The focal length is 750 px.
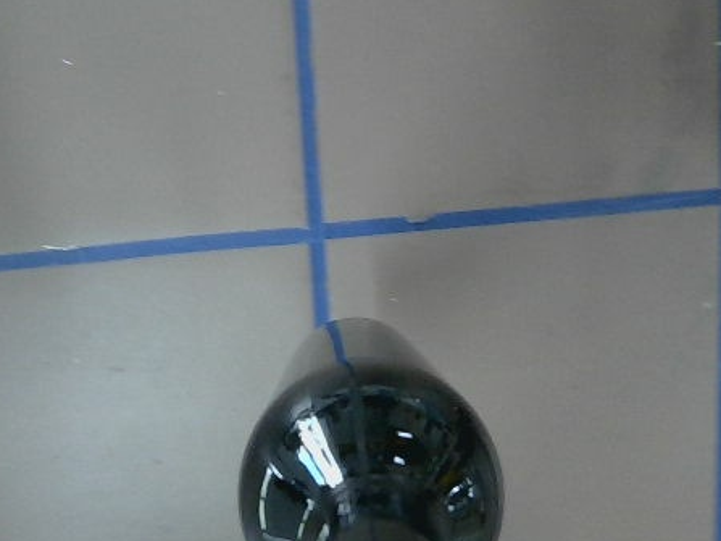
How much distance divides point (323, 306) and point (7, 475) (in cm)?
23.1

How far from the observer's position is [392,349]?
0.828ft

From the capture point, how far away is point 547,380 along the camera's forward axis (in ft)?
1.516

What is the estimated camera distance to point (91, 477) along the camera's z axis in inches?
18.22

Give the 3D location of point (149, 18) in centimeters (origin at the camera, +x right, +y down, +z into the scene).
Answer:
(-12.3, -14.6, 43.7)

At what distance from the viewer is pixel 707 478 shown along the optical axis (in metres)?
0.470

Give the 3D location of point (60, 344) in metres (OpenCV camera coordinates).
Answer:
(-0.186, 0.046, 0.454)

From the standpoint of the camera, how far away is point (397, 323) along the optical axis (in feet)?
1.499

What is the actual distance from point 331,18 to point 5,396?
305mm

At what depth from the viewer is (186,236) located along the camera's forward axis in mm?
449

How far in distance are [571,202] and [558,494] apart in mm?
183

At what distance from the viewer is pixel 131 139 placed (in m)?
0.443

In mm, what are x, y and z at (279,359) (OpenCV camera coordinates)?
(-50, 55, 457)

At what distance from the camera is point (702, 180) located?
1.482 feet

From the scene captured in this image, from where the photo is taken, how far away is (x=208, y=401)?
459mm

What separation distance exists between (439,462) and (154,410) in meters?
0.309

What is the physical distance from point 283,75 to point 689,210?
0.254 meters

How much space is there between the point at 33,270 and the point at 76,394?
8.1 centimetres
